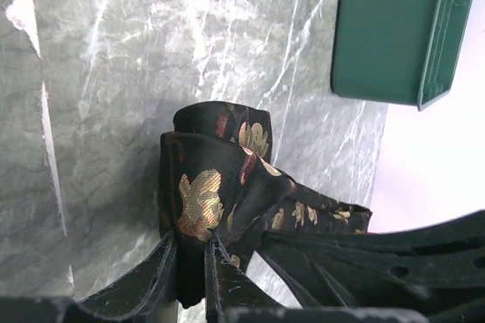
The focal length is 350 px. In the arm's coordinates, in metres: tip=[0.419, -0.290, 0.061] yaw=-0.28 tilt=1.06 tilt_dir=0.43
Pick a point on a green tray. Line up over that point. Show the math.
Green tray: at (399, 33)
Going straight down, the gripper lands at: (126, 219)
Gap right in the image: about 0.248 m
Gap up in the image: about 0.115 m
Image right, in the arm's axes = (cos(yaw), sin(yaw)) = (cos(-0.28), sin(-0.28)) = (0.961, -0.276)
Image up, in the arm's axes = (-sin(yaw), cos(yaw)) = (0.276, 0.961)
Move = gap right * image right + gap up * image up = 0.248 * (0.961, -0.276) + 0.115 * (0.276, 0.961) = (0.270, 0.042) m
Target = tip + move = (0.419, -0.290) + (0.270, 0.042) = (0.689, -0.248) m
Distance to move = sqrt(0.270^2 + 0.042^2) = 0.273 m
Lined up already (within 0.02 m)? 0.273 >= 0.02, so no
